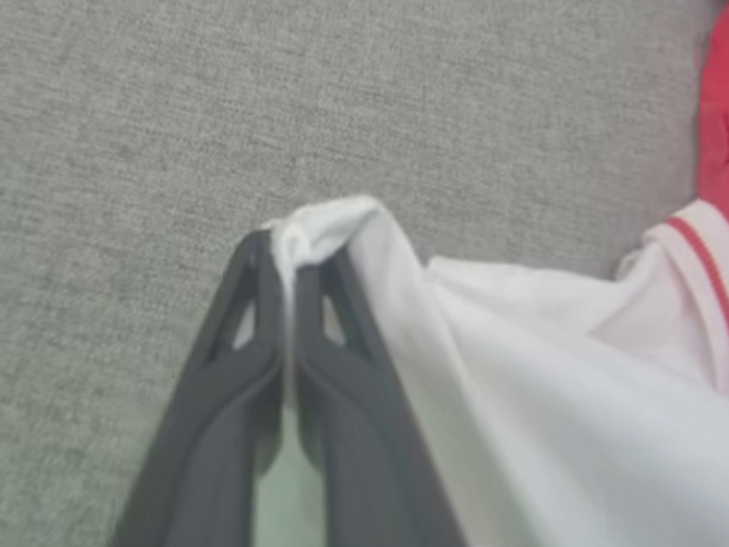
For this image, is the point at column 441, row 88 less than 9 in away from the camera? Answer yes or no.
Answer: yes
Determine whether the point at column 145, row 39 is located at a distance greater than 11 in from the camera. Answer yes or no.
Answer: no
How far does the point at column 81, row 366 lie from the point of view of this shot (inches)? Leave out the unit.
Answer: 4.9
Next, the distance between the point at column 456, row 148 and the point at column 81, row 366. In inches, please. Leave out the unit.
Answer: 3.6
